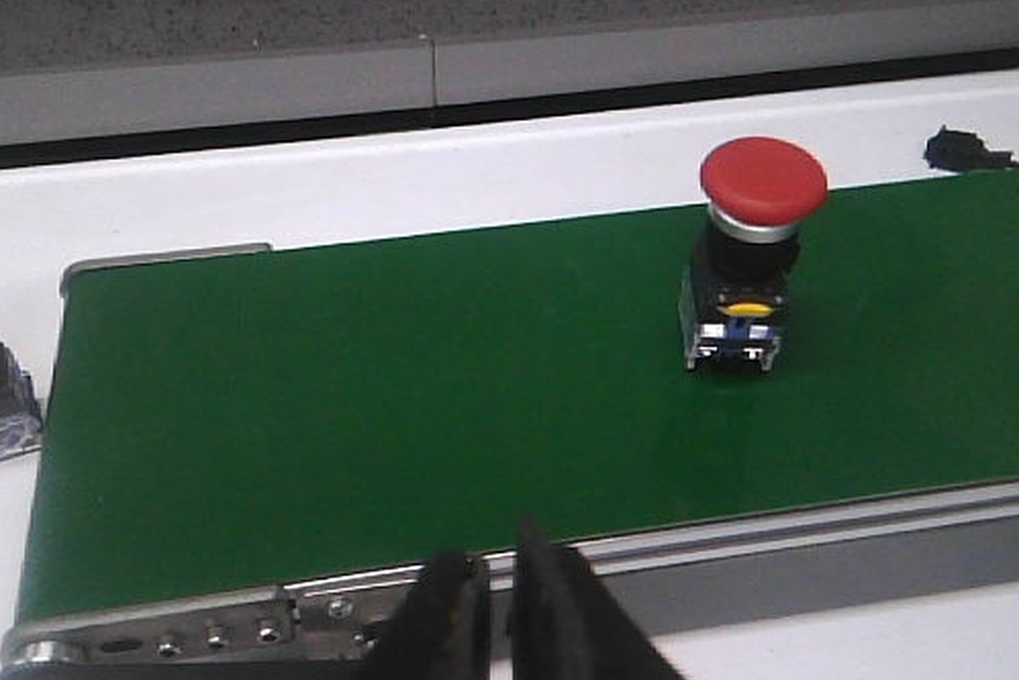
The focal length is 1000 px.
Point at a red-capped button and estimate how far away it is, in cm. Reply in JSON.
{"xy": [766, 182], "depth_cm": 30.0}
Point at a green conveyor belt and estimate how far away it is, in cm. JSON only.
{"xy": [272, 417], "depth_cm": 34.0}
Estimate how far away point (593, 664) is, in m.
0.087
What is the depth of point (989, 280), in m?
0.383
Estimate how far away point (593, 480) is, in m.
0.323
